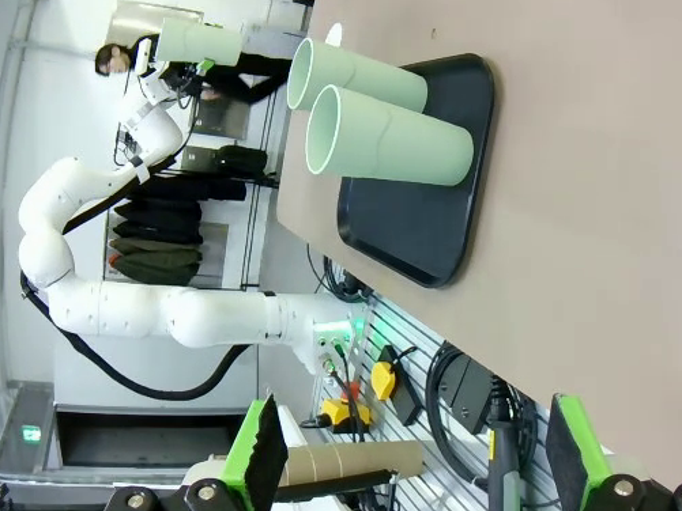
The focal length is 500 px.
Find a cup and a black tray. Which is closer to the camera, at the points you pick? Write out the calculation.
Cup: pixel (362, 135), depth ≈ 43.2 cm
Black tray: pixel (410, 226), depth ≈ 61.2 cm
Comparison: 43.2 < 61.2
Answer: cup
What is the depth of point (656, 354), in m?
0.316
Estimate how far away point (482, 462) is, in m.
0.687
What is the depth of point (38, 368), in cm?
371.3
